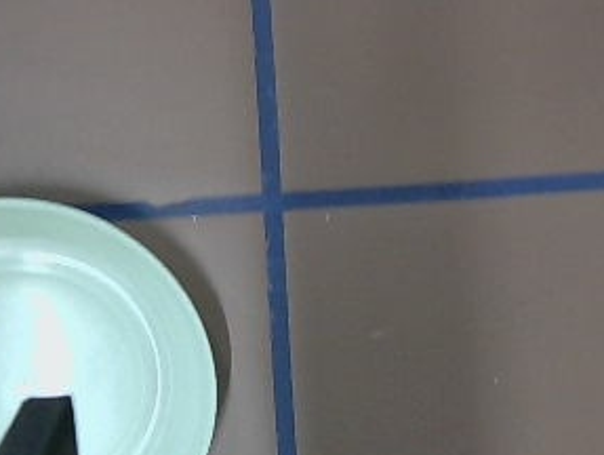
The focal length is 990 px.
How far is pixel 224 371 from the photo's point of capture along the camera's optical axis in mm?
510

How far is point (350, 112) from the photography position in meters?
0.49

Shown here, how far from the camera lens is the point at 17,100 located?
486 mm

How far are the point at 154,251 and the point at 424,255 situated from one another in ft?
0.45

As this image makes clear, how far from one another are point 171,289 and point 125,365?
0.05m

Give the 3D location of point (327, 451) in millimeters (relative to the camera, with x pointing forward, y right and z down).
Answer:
(520, 13, 117)

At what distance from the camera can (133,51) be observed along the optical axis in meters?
0.48

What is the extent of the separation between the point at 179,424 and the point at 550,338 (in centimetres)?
19.5

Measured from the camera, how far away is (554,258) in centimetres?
51.0

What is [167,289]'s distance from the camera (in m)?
0.49

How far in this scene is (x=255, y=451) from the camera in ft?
1.70

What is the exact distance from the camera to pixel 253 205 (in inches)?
19.66

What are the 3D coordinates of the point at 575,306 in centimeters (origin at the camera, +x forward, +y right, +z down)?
(51.5, 14.2, 4.1)

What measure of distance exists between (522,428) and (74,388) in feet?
0.76

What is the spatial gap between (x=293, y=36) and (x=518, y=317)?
185 millimetres

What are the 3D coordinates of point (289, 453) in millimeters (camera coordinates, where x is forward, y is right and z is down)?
(519, -7, 117)

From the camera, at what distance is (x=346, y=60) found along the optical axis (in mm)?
491

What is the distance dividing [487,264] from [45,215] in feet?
0.73
